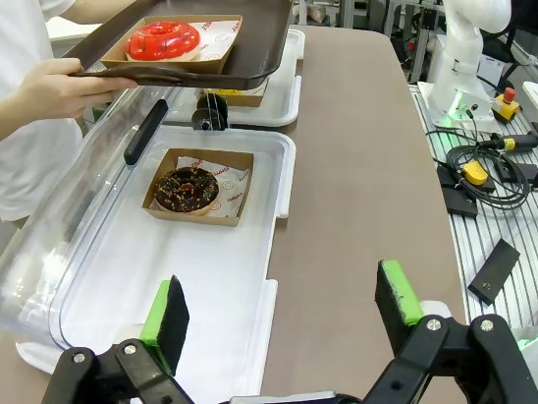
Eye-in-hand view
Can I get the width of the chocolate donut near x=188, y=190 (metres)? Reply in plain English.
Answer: I'd say 0.093 meters.
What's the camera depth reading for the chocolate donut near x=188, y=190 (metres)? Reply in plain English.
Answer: About 0.511 meters from the camera.
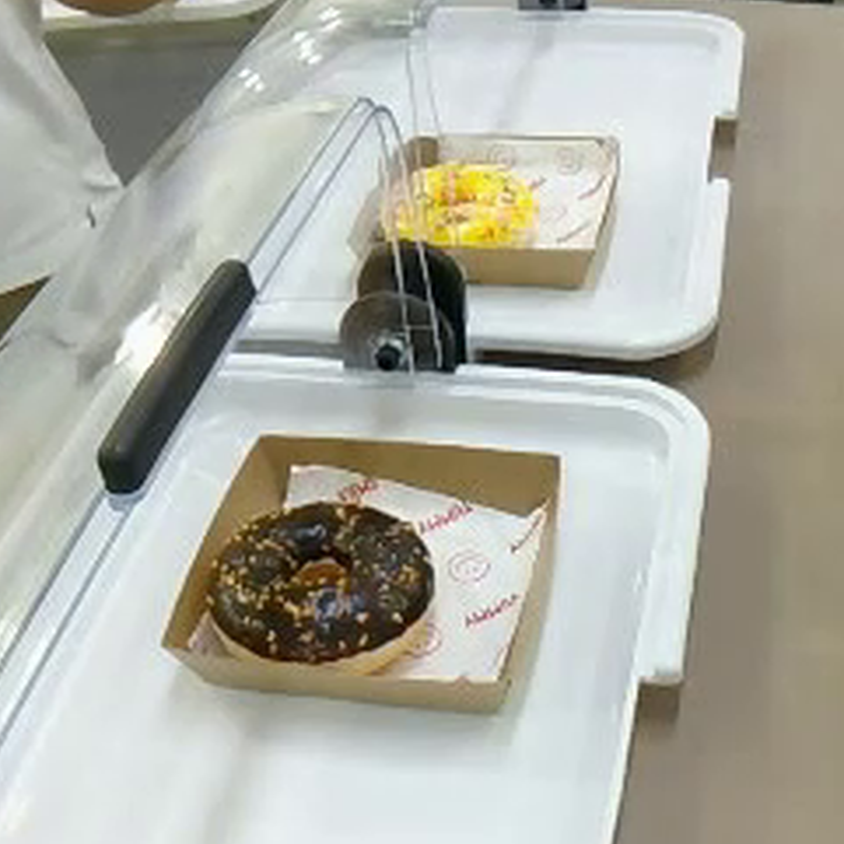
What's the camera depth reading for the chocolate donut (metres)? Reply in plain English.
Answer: About 0.511 meters from the camera.
